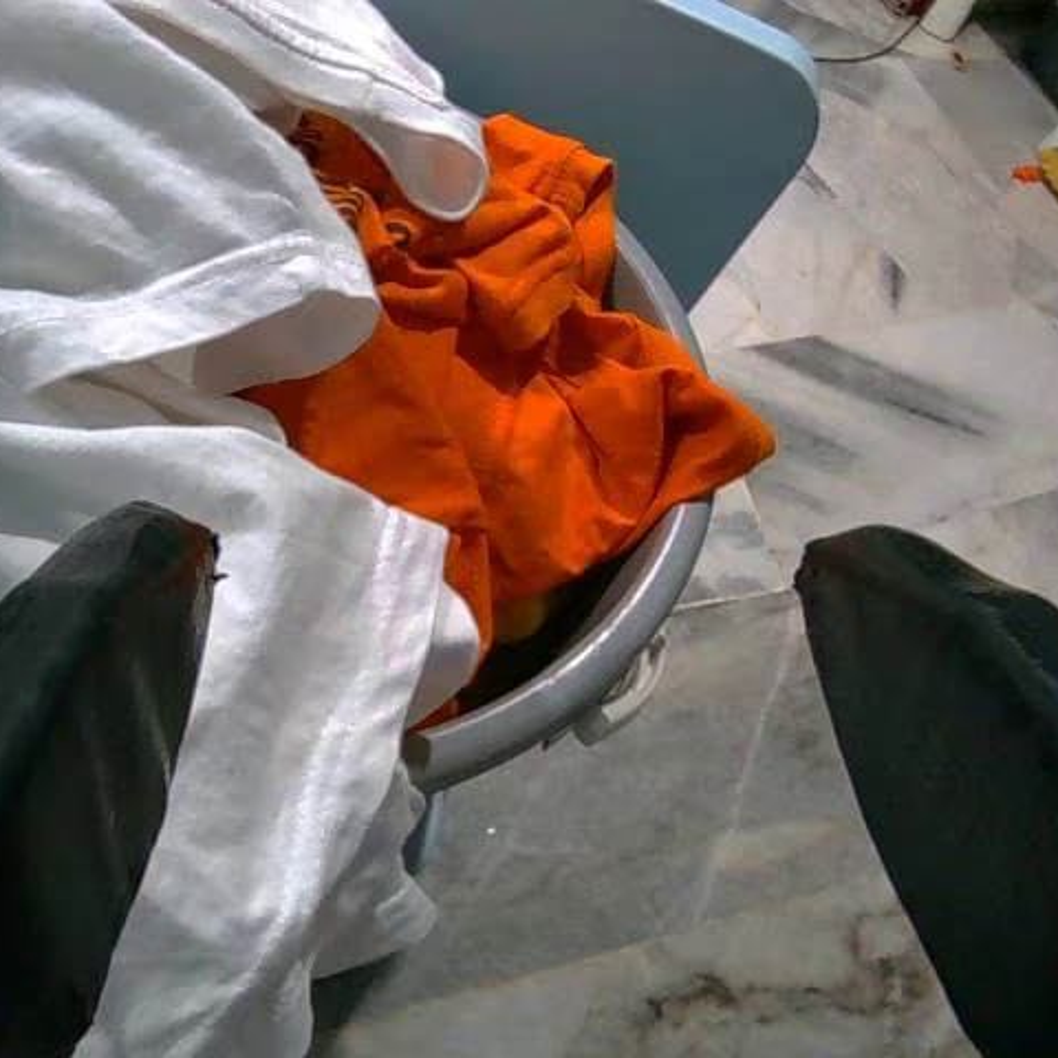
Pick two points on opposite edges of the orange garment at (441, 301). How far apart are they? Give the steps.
True size ≈ 17.3 cm
Edges: (317, 116), (613, 556)
Size in the image = √((613 - 317)² + (556 - 116)²) = 530 px
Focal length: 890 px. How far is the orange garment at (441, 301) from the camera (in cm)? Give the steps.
Distance = focal length × true size / size in the image = 890 × 17.3 / 530 = 29.1 cm
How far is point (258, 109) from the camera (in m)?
0.259
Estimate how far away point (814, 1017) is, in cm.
76.6
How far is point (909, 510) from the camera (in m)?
1.057
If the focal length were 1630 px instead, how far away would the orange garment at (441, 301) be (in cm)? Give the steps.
Distance = focal length × true size / size in the image = 1630 × 17.3 / 530 = 53.2 cm
